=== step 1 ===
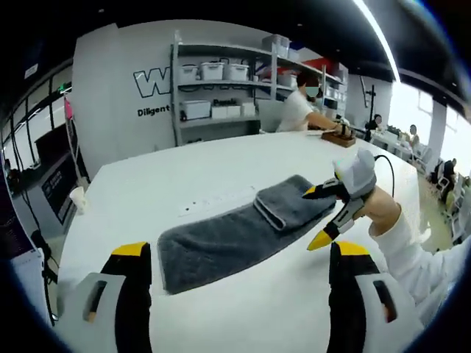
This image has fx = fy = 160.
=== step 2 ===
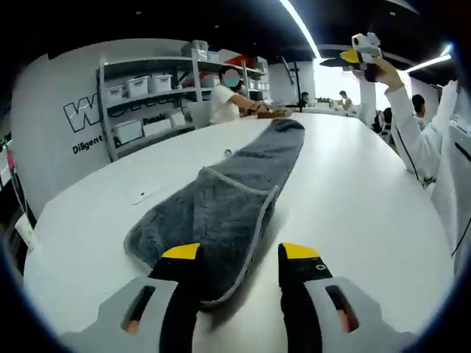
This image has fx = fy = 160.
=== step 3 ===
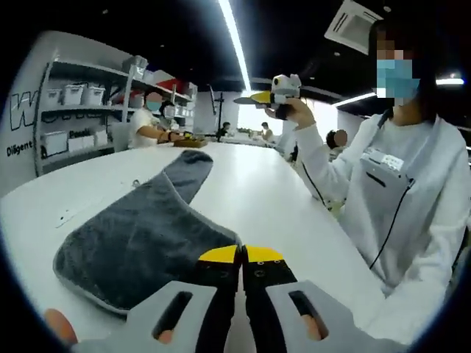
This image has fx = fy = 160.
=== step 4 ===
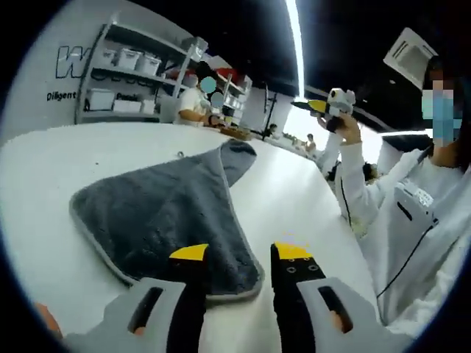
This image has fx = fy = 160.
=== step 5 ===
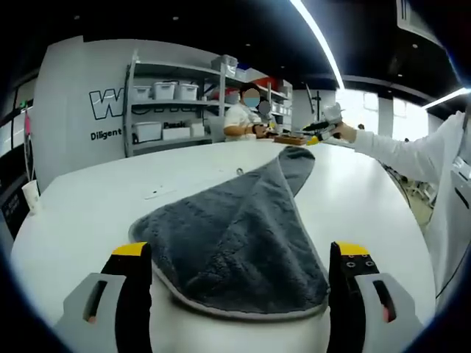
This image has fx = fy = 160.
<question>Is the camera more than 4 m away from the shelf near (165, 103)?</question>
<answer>no</answer>
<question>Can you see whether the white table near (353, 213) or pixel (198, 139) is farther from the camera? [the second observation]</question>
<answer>Pixel (198, 139) is farther.</answer>
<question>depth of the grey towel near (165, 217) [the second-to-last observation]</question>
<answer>About 0.18 m.</answer>
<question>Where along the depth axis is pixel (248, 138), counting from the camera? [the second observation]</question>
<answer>Around 0.61 m.</answer>
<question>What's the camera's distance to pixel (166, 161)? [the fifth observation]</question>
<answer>Roughly 0.63 m from the viewpoint.</answer>
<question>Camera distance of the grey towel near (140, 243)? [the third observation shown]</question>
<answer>It's 0.18 m away.</answer>
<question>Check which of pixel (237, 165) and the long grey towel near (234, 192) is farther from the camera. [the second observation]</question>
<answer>Pixel (237, 165) is deeper.</answer>
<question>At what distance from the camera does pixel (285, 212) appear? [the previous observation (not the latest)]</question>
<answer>0.33 m.</answer>
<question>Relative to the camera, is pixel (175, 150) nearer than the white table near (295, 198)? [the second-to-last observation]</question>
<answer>no</answer>
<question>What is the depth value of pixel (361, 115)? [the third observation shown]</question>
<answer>Roughly 4.98 m from the viewpoint.</answer>
